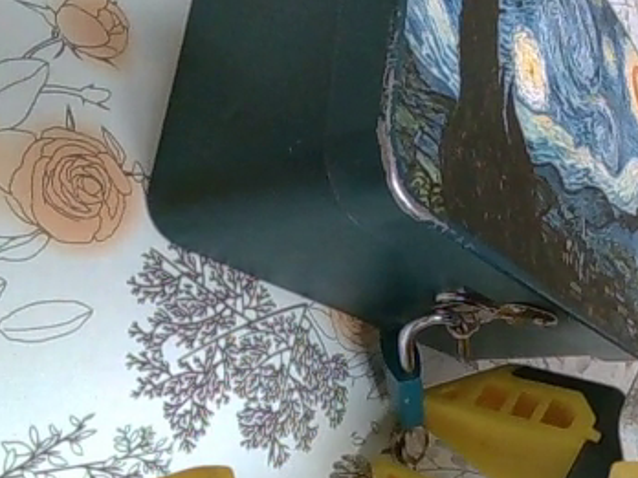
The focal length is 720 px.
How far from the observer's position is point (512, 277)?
0.572 ft

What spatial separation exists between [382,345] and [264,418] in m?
0.052

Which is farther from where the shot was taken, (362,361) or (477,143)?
(362,361)

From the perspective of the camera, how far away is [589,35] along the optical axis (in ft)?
0.811

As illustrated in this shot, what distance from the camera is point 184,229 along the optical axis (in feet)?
0.592

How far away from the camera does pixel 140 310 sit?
0.596 ft

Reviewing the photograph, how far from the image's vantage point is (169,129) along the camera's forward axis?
0.187 metres

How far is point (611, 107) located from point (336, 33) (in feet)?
0.487

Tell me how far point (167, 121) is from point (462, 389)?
0.131m

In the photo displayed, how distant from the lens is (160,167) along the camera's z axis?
184mm

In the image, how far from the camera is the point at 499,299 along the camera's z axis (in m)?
0.193

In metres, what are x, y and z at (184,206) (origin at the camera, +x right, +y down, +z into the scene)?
(-0.031, -0.008, 0.175)

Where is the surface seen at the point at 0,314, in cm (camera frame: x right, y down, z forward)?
(-6.4, 1.5, 15.5)

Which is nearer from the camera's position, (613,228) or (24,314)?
(24,314)

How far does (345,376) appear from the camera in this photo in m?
0.243

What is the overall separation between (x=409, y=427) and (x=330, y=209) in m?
0.118

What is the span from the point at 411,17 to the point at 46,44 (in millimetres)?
83

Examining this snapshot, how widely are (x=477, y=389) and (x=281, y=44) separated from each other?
135mm

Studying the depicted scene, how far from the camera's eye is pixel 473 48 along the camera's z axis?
6.69 inches

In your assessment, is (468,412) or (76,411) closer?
(76,411)

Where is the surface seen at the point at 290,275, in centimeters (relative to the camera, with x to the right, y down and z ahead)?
(-0.8, 1.0, 20.5)
